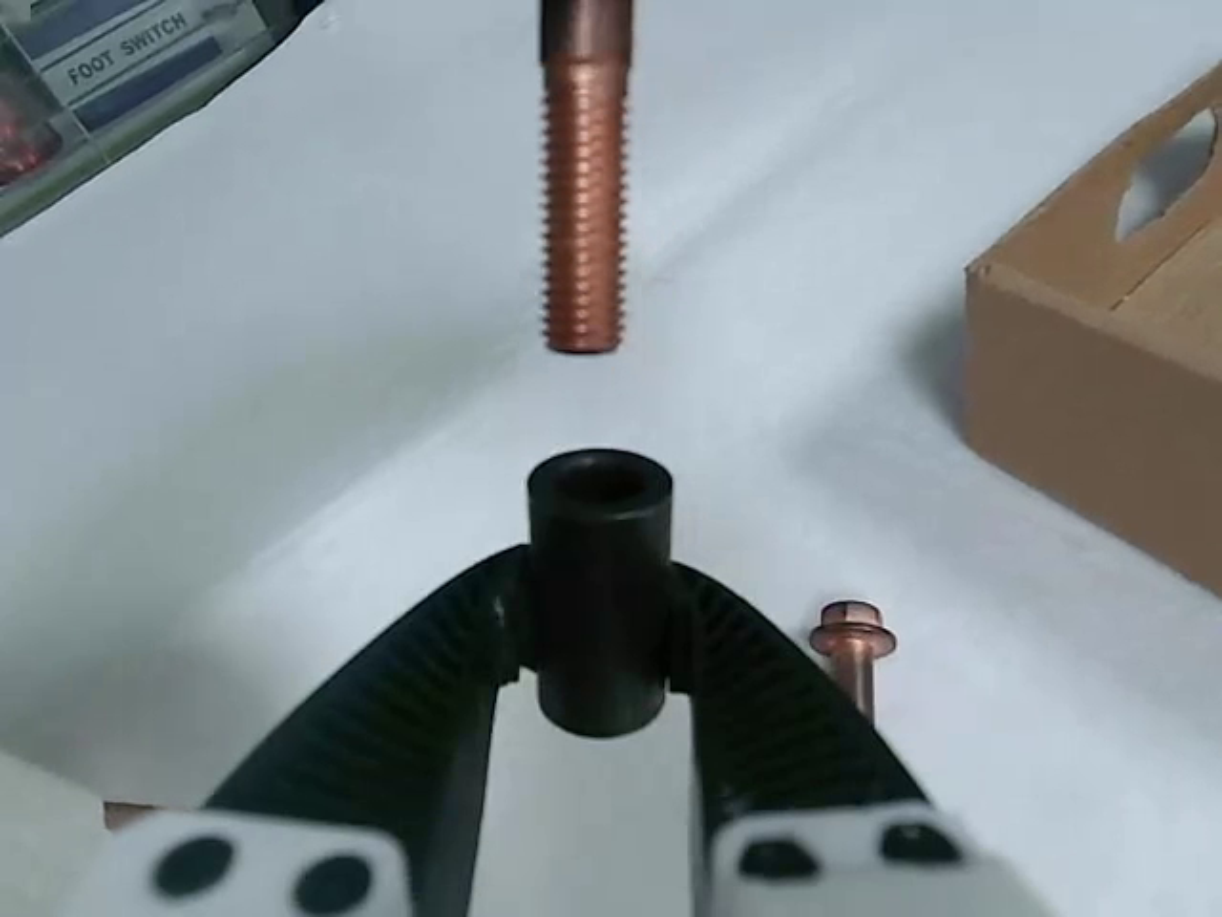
- sensor-to-bolt distance: 9.2 centimeters.
- estimated depth of the sleeve: 12.2 centimeters.
- object length the sleeve: 4.4 centimeters.
